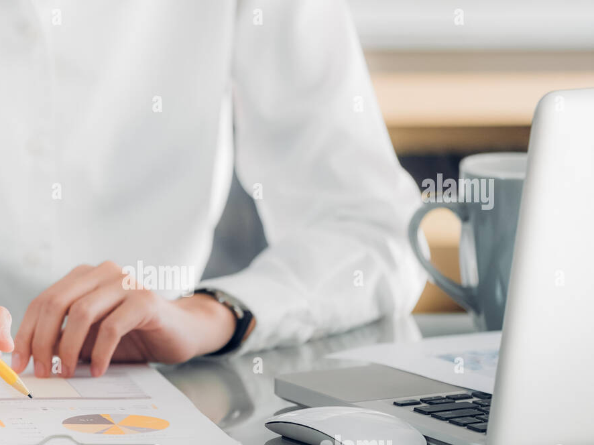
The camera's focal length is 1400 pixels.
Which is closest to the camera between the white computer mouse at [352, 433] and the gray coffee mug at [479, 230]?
white computer mouse

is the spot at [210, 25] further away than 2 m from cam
No

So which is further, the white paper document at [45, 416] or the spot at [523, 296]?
white paper document at [45, 416]

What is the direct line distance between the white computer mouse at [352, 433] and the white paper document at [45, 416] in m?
0.184

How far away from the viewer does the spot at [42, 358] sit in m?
0.956

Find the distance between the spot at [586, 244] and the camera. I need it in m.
0.720

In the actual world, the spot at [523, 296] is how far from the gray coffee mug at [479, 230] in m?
0.350

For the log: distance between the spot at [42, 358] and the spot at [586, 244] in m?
0.386

